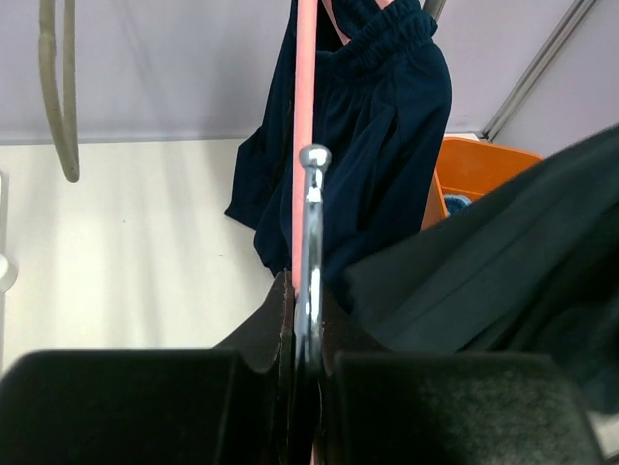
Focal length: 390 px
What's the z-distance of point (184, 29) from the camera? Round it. 61 cm
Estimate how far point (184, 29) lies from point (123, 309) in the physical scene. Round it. 44 cm
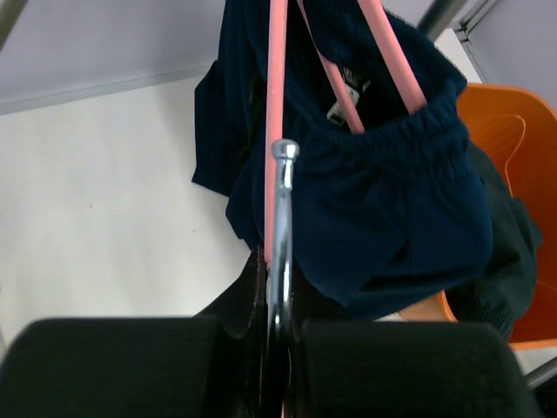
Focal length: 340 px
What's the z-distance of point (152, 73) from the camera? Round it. 60 cm
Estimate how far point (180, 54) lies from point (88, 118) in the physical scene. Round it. 19 cm
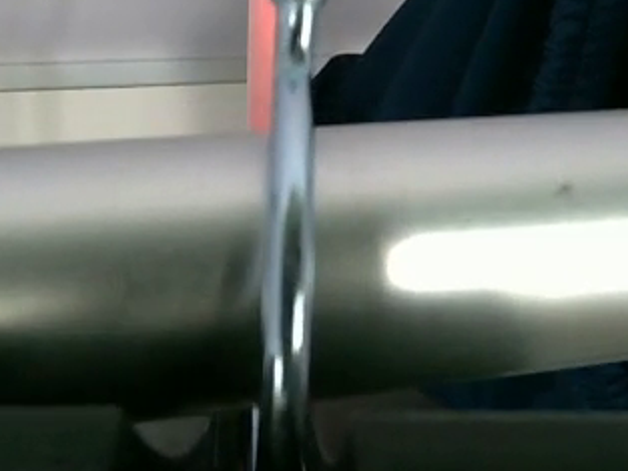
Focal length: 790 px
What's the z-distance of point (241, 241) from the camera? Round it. 8 cm
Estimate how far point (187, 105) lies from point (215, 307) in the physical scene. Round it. 52 cm
